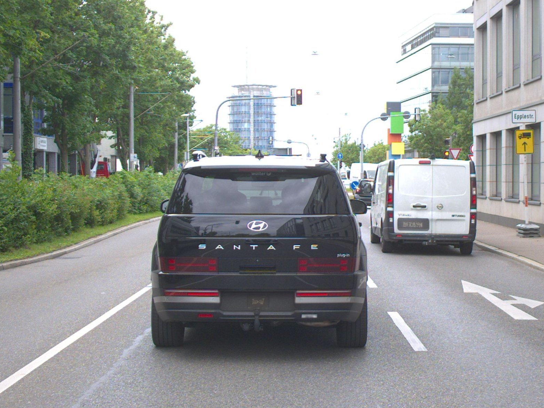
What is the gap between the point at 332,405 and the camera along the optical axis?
823cm

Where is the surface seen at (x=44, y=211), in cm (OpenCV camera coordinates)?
(-496, 17, 2590)

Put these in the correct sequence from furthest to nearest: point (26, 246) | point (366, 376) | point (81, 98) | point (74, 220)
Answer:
1. point (81, 98)
2. point (74, 220)
3. point (26, 246)
4. point (366, 376)

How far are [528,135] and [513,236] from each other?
2549 mm

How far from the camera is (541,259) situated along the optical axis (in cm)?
2198

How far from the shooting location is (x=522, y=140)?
3379 cm

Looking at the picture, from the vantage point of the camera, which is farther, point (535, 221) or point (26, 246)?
point (535, 221)

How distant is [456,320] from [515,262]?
30.7 feet

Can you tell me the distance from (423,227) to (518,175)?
11.5 metres

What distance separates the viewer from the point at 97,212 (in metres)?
30.2

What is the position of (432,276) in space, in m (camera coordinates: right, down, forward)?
(2.54, 1.13, 18.73)

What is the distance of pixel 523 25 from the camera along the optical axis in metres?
33.8

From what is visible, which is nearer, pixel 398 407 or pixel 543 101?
pixel 398 407

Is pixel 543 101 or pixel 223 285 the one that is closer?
pixel 223 285

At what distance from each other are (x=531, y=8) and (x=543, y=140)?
11.6 ft

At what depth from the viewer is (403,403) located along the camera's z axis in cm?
820

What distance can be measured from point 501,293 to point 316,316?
24.5ft

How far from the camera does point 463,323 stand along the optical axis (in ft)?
41.9

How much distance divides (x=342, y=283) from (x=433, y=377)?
1018mm

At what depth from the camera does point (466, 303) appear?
14.7 metres

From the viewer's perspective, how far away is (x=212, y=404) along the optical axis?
8112 mm

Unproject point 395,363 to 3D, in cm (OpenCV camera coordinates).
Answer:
(104, 133, 993)

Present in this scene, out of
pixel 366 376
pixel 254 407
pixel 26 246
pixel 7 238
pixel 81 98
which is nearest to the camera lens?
pixel 254 407
